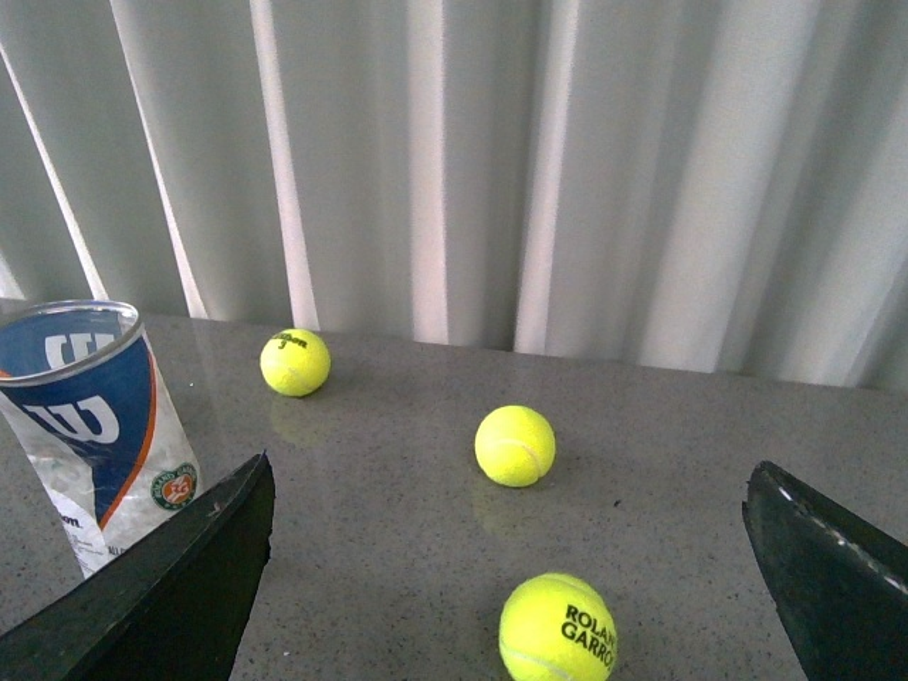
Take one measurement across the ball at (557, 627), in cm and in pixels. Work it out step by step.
True size ≈ 6.5 cm
Edges: (500, 627), (615, 627)
Apparent size = 615 - 500 = 115 px
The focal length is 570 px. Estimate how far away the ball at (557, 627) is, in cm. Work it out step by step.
Distance = focal length * true size / apparent size = 570 * 6.5 / 115 = 32.2 cm
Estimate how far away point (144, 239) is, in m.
0.719
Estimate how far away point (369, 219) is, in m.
0.659
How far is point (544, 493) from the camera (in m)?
0.481
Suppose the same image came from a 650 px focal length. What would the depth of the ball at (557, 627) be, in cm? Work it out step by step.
Distance = focal length * true size / apparent size = 650 * 6.5 / 115 = 36.7 cm
